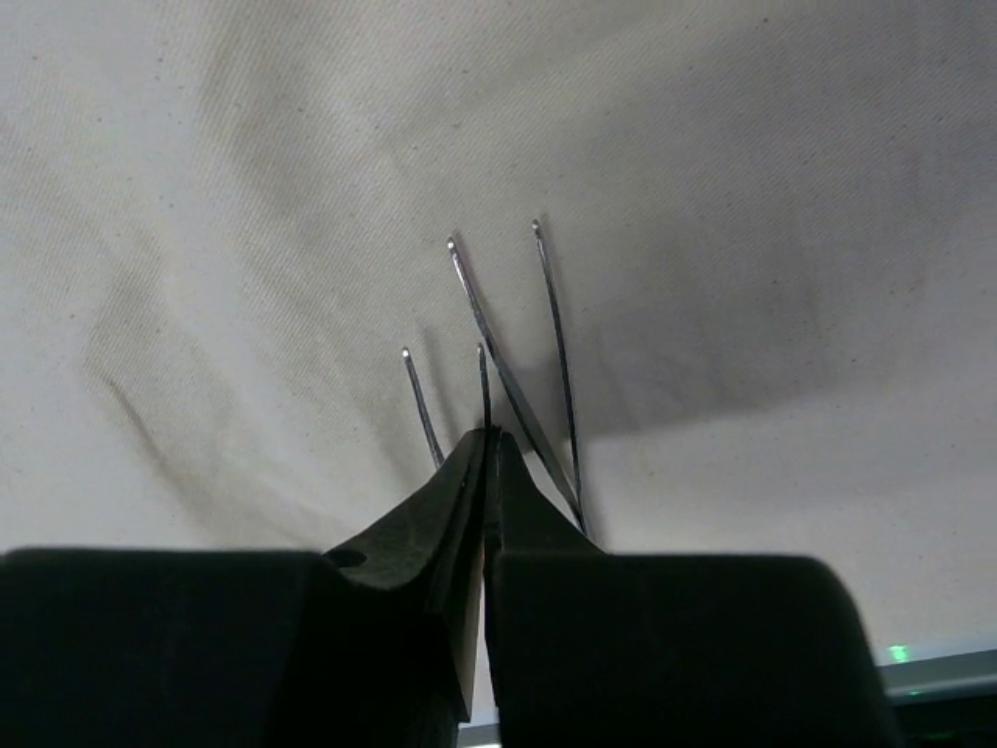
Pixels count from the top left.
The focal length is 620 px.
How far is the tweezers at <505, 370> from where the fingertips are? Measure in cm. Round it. I'd put it at 2 cm.
